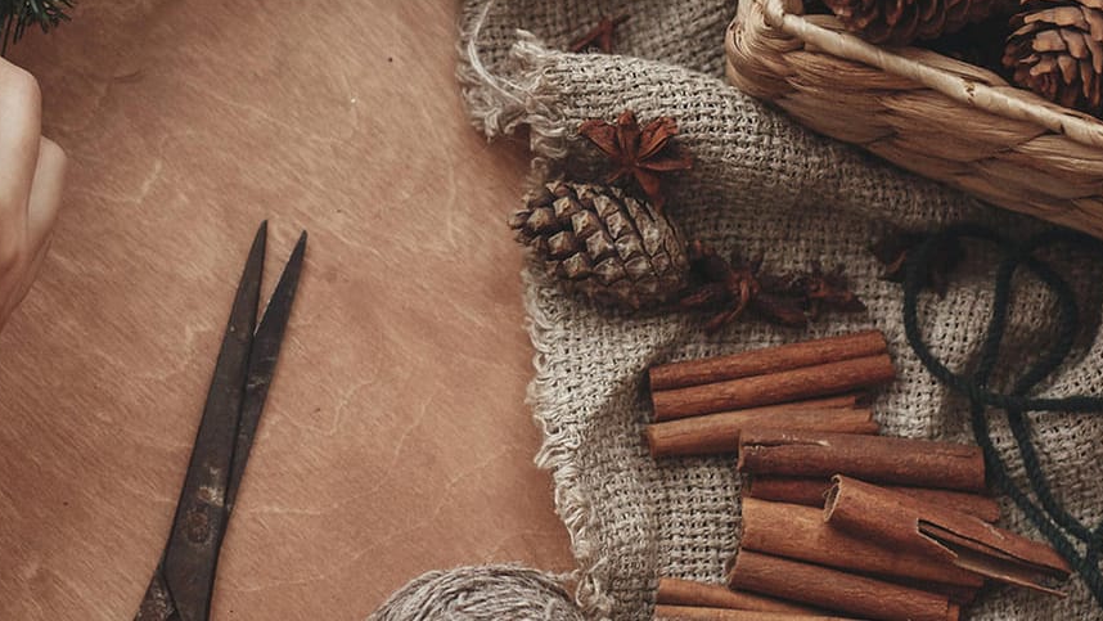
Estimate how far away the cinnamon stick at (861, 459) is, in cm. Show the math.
Opposite edges: (738, 448), (985, 467)
Real size: about 6.8 cm
Size in pixels = sqrt((985 - 738)^2 + (467 - 448)^2) = 248 px
Focal length: about 3190 px
Distance = focal length * real size / size in pixels = 3190 * 6.8 / 248 = 87.5 cm
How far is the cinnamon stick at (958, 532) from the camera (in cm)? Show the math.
Opposite edges: (830, 496), (1066, 579)
Real size: about 6.8 cm
Size in pixels = sqrt((1066 - 830)^2 + (579 - 496)^2) = 250 px
Distance = focal length * real size / size in pixels = 3190 * 6.8 / 250 = 86.8 cm
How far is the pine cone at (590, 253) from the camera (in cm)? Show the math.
Opposite edges: (523, 202), (688, 285)
Real size: about 5.1 cm
Size in pixels = sqrt((688 - 523)^2 + (285 - 202)^2) = 185 px
Distance = focal length * real size / size in pixels = 3190 * 5.1 / 185 = 87.9 cm
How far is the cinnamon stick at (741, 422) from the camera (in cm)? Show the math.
Opposite edges: (646, 443), (871, 413)
Real size: about 6.3 cm
Size in pixels = sqrt((871 - 646)^2 + (443 - 413)^2) = 227 px
Distance = focal length * real size / size in pixels = 3190 * 6.3 / 227 = 88.5 cm
